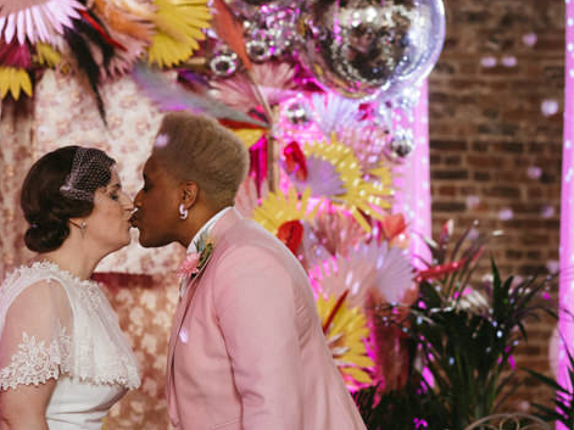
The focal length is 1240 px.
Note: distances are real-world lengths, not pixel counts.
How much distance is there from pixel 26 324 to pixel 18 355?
2.5 inches

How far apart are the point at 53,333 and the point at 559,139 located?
440 cm

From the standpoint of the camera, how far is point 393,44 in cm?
400

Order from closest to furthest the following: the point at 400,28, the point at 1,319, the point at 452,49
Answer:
the point at 1,319
the point at 400,28
the point at 452,49

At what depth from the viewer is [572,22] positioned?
5.62m

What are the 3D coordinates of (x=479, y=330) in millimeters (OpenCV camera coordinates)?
(679, 412, 4504)

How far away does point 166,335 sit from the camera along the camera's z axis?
4.16 metres

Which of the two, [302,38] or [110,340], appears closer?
[110,340]

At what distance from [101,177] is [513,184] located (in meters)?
3.97

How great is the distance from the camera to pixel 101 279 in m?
4.17

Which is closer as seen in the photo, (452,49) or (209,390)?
(209,390)

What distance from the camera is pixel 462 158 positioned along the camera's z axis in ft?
20.5

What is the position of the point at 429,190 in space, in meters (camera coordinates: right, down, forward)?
(0.62, -0.11, 5.56)

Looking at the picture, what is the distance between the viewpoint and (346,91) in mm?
4136

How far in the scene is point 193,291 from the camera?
2614 millimetres

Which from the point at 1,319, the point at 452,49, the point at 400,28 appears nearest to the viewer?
the point at 1,319

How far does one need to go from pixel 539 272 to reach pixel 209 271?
12.5 feet

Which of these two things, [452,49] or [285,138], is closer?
[285,138]

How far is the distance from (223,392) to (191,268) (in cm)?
28

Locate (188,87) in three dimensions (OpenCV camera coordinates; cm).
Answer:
(-34, -44, 424)

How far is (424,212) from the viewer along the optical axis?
16.2 ft

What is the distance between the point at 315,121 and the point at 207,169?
1620mm

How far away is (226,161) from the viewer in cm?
271
